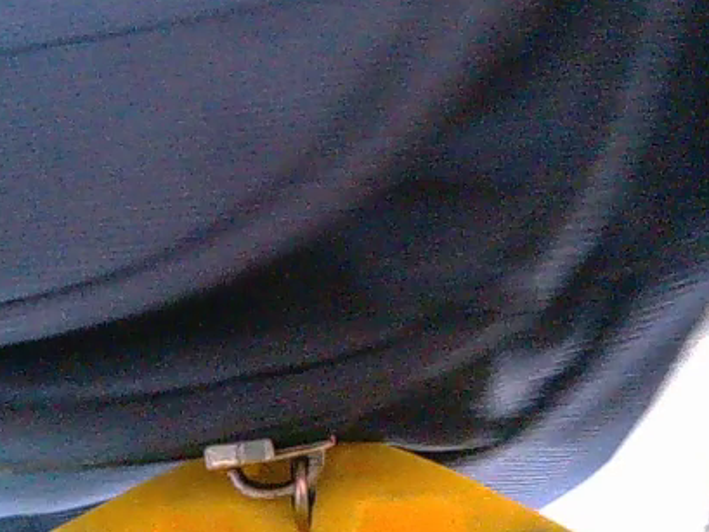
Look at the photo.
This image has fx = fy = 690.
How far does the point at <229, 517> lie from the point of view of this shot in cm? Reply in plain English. 7.1 cm or so.
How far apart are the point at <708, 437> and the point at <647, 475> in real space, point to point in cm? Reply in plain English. It comes to 1.5 cm.
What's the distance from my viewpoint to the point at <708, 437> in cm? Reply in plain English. About 15.3 cm.
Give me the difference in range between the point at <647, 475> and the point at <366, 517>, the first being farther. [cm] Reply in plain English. About 8.7 cm further away.
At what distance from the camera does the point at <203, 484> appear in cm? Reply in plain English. It's about 7.5 cm away.
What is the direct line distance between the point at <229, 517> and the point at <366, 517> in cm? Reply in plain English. Around 1.4 cm, point to point.
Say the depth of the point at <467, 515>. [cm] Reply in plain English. The point at <467, 515> sits about 7.1 cm away.
